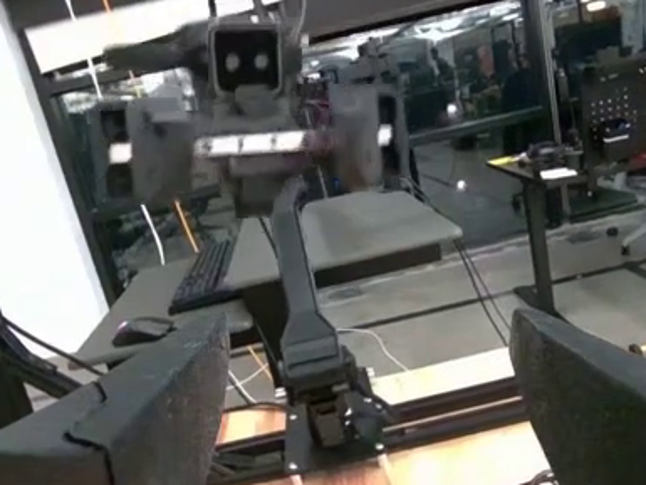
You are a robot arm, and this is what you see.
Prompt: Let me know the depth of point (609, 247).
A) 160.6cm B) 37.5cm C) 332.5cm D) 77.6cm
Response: C)

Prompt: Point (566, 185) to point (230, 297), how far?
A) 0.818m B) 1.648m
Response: B)

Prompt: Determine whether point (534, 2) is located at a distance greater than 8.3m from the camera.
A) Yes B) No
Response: B)

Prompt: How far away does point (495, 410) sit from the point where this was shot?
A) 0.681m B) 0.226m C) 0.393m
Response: A)

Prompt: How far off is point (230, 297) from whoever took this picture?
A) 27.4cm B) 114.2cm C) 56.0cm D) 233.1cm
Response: B)

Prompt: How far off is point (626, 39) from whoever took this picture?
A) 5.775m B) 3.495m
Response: B)

